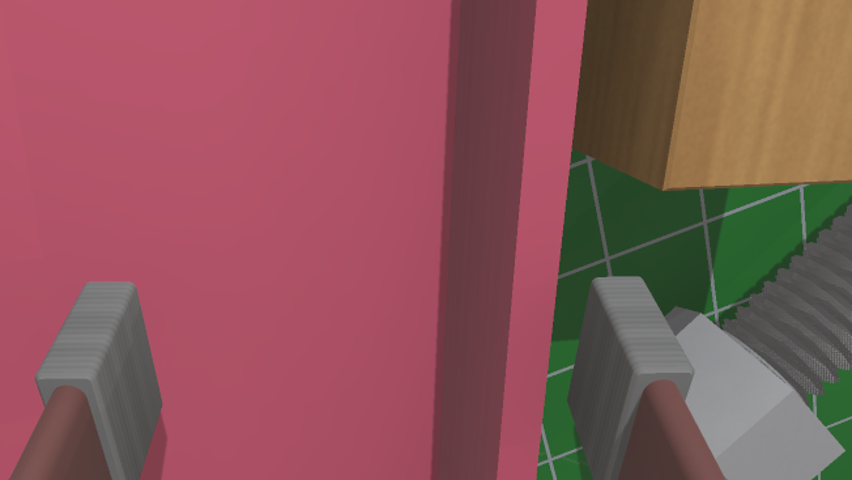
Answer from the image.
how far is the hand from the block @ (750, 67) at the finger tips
6.0 centimeters.
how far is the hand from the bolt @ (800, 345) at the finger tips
7.4 centimeters.
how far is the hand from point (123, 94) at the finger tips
5.0 centimeters.
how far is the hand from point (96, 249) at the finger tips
4.5 centimeters.
